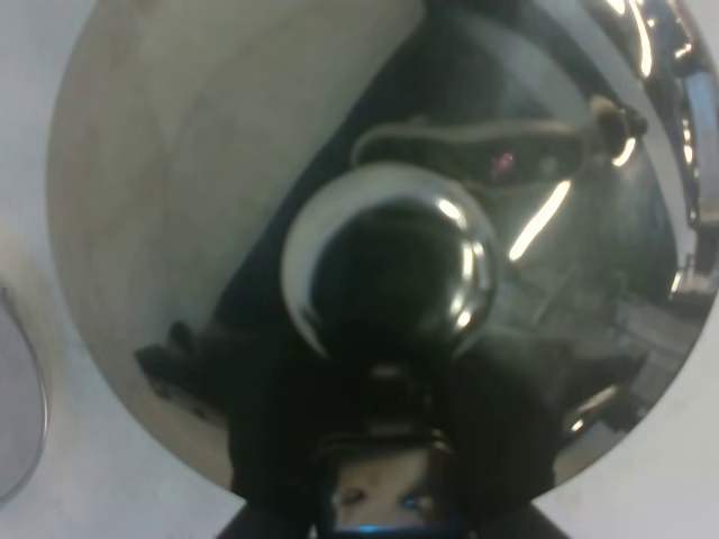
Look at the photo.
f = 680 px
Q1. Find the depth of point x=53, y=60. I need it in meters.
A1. Estimated at 0.235 metres.

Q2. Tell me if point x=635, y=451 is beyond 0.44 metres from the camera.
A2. Nope

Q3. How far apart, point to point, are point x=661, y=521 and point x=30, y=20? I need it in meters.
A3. Just about 0.281 metres.

